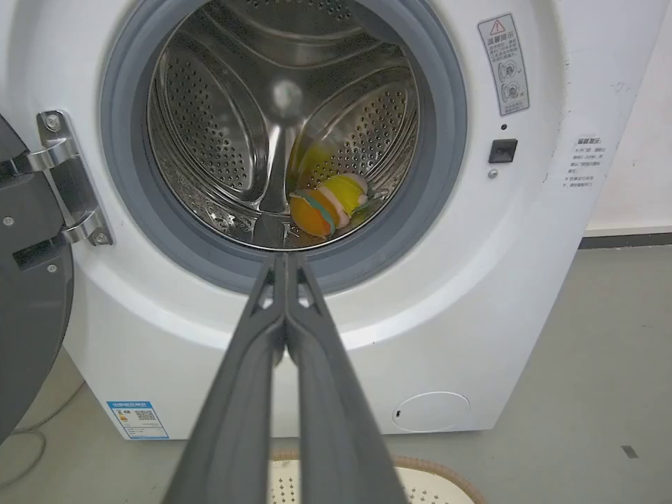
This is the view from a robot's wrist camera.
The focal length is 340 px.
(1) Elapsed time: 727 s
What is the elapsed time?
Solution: The elapsed time is 727 seconds.
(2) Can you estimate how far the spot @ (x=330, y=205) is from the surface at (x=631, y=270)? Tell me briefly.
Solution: Estimated: 86.6cm.
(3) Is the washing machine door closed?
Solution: No, it's open.
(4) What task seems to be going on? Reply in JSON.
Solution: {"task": "using a gripper to load or unload a washing machine"}
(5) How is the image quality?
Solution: The scene is evenly lit, but the image is a little soft and the near gripper is blurry.
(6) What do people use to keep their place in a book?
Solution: A bookmark.
